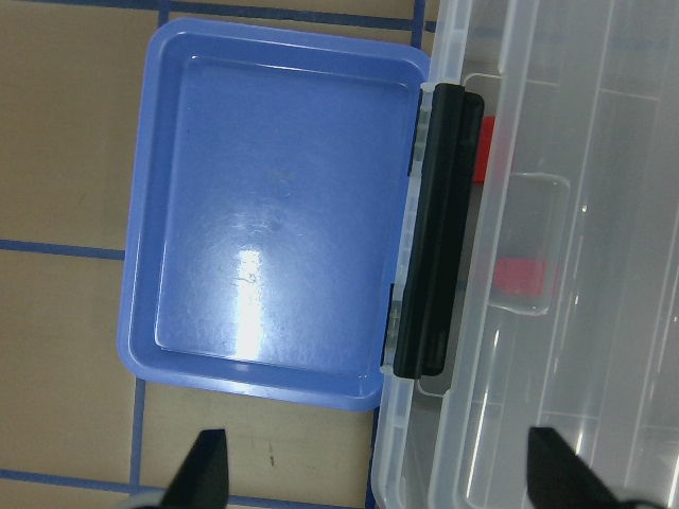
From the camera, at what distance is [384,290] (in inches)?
18.57

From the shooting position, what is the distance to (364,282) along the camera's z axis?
47.3cm

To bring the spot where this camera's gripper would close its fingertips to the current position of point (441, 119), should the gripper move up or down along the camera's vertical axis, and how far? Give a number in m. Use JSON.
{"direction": "up", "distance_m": 0.139}

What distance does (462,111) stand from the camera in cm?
29.7

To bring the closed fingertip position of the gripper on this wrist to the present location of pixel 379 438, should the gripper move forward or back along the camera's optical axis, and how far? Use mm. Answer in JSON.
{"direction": "forward", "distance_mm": 157}

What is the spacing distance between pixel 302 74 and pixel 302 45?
0.030 m

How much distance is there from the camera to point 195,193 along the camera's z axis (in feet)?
1.547

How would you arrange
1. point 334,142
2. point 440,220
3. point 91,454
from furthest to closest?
point 91,454
point 334,142
point 440,220

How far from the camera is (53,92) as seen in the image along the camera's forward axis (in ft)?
1.541

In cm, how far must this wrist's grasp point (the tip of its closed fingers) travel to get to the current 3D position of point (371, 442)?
34.8

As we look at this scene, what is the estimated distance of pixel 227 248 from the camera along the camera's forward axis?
0.474m

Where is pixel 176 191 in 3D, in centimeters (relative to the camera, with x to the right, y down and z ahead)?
(-16.1, -6.0, 47.2)

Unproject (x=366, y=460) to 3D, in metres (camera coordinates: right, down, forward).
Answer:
(0.022, 0.206, 0.487)

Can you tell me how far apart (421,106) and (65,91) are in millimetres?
362

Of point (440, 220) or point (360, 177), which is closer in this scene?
point (440, 220)

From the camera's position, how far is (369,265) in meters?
0.472

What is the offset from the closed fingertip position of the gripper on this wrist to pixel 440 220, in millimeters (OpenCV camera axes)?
(47, -79, 140)

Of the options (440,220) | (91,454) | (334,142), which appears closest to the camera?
(440,220)

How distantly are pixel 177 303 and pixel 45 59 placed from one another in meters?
0.266

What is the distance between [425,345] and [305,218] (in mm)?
208

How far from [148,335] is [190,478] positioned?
0.393 m

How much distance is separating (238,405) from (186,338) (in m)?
0.084

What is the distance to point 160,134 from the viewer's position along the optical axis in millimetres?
457

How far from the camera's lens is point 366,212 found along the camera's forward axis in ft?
1.535

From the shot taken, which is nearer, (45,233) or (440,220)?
(440,220)

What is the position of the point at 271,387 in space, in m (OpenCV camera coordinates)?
(-0.068, 0.125, 0.460)
